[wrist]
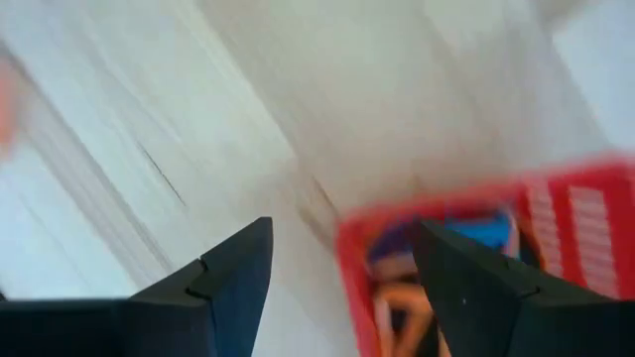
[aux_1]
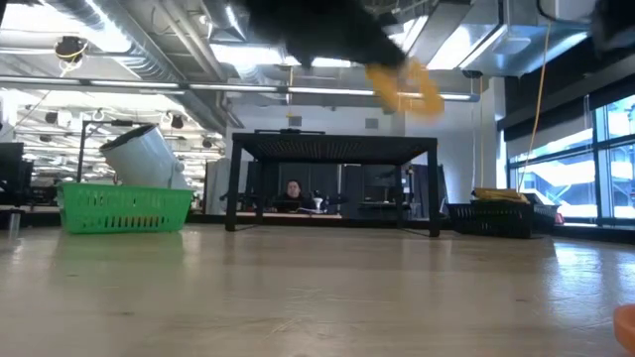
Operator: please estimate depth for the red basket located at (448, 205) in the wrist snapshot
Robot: Close to 17.4 cm.
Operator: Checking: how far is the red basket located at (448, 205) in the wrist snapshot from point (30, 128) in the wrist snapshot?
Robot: That's roughly 23.0 cm.
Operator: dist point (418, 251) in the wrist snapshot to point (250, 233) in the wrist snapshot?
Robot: ~5.2 cm
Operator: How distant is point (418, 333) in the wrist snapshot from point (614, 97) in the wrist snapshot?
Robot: It comes to 15.9 cm.
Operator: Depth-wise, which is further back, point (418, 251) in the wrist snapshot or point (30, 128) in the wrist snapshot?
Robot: The more distant is point (30, 128) in the wrist snapshot.
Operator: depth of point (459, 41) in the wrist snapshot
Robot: Estimated at 16.4 cm.
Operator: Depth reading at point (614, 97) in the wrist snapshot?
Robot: 16.7 cm, roughly.
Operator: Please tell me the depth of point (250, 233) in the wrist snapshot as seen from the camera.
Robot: Estimated at 9.0 cm.
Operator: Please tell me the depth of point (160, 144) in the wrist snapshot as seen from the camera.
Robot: Maybe 17.2 cm.
